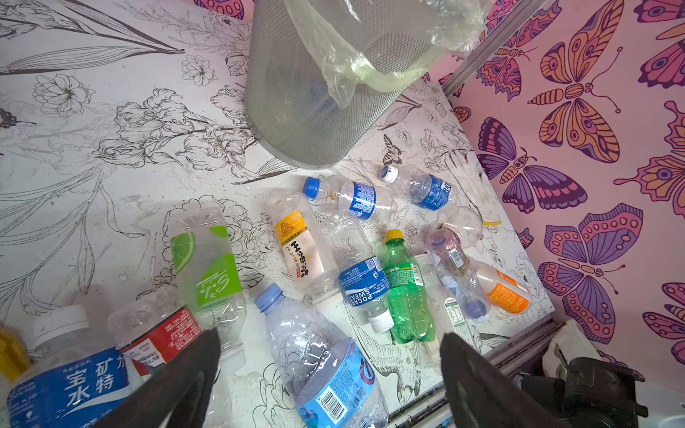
Looking at the picture, what's the actual width of the light-blue label at pixel <365, 283>? 6 cm
How far is it from the white cap at pixel <65, 320> over to the blue label at pixel <434, 202>? 52 cm
I want the one farther from the camera, the white cap at pixel <65, 320> or the blue label at pixel <434, 202>. the blue label
